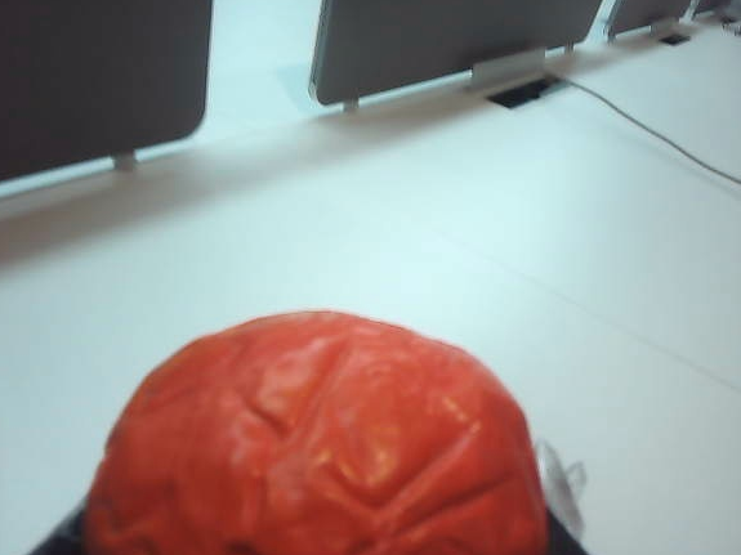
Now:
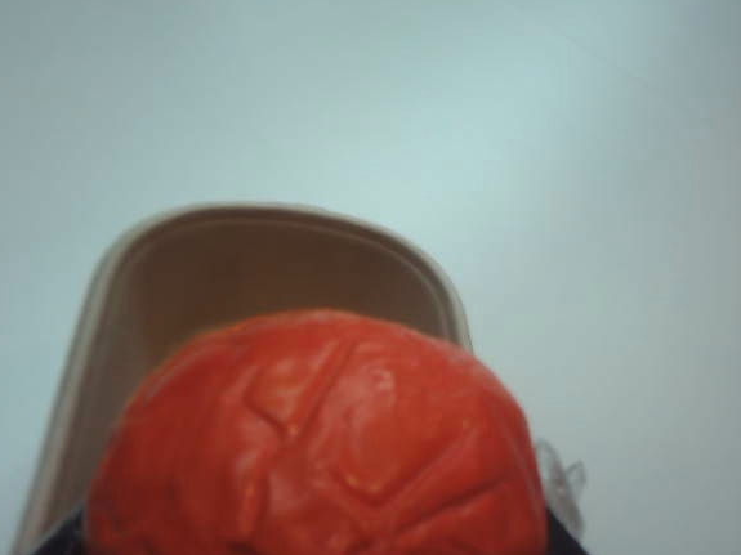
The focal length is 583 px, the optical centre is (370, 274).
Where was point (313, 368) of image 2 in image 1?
moved
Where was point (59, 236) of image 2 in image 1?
hidden
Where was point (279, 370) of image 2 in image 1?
moved
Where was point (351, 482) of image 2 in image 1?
moved
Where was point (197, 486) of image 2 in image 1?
on the gripper
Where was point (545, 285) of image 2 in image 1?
hidden
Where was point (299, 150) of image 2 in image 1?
hidden
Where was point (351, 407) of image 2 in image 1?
moved
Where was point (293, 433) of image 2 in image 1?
moved
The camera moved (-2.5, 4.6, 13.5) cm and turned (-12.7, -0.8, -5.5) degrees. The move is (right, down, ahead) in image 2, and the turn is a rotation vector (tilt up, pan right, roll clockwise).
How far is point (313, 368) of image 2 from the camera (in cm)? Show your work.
Same point in image 1: it moved, so can't triangulate
Depth by eye ≈ 8.1 cm
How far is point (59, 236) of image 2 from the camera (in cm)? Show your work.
Same point in image 1: hidden, so can't triangulate
Depth by eye ≈ 22.6 cm
